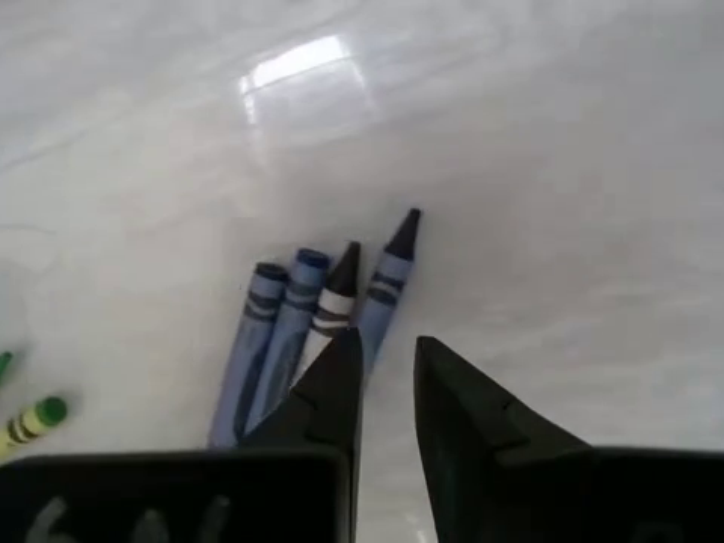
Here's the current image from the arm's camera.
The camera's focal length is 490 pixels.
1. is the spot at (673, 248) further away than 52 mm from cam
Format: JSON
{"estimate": true}
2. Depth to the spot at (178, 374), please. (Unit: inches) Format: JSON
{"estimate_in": 5.3}
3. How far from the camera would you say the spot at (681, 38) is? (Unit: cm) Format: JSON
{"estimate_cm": 10.2}
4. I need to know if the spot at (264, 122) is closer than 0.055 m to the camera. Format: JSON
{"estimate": false}
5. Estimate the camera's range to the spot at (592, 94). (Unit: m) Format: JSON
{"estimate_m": 0.106}
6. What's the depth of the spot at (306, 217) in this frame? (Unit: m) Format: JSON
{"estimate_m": 0.119}
